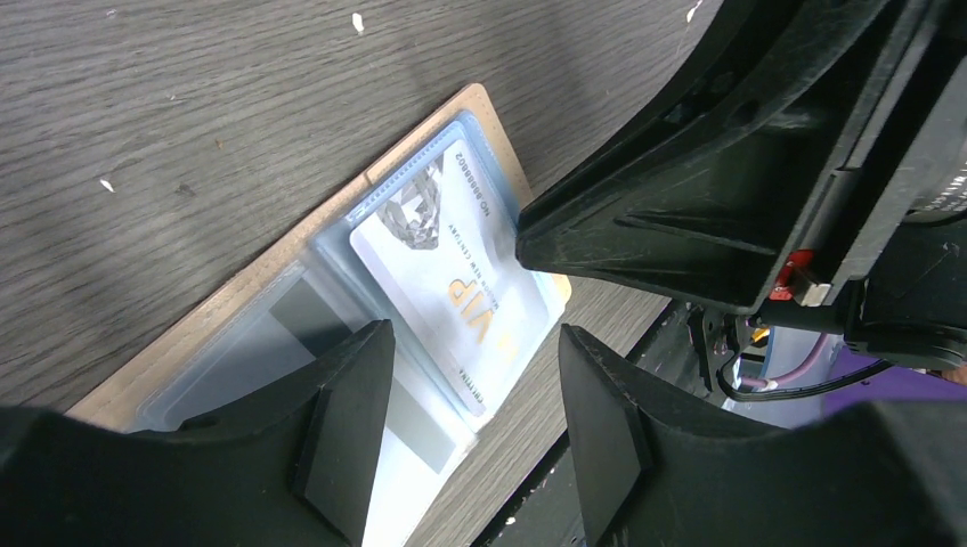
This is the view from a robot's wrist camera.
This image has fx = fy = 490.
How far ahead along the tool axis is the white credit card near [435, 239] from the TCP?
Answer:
32 mm
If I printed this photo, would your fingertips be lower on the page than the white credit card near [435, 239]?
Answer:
yes
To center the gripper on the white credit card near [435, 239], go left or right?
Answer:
left
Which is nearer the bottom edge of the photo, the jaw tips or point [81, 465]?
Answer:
point [81, 465]
